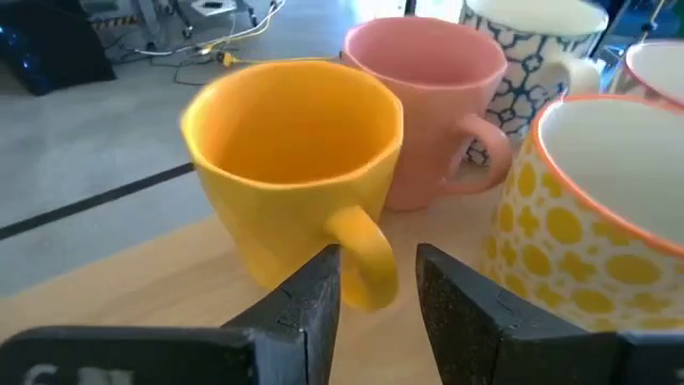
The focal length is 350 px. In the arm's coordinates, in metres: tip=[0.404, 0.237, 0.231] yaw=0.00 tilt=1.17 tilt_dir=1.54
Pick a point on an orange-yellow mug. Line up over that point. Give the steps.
Orange-yellow mug: at (294, 160)
Where the gripper would land: (373, 274)
Error right in the picture ≈ -0.036 m
Error up in the picture ≈ 0.087 m
Picture right, in the arm's axes = (cos(yaw), sin(yaw)) = (cos(0.00), sin(0.00)) = (1.000, 0.000)
Picture up, in the arm's axes = (-sin(yaw), cos(yaw)) = (0.000, 1.000)
Move = error right × picture right + error up × picture up = -0.036 × (1.000, 0.000) + 0.087 × (0.000, 1.000) = (-0.036, 0.087) m
Target = tip + move = (0.404, 0.237) + (-0.036, 0.087) = (0.368, 0.324) m
Length of the move = √((-0.036)² + 0.087²) = 0.094 m
Already lined up (within 0.02 m)? 0.094 ≥ 0.02, so no
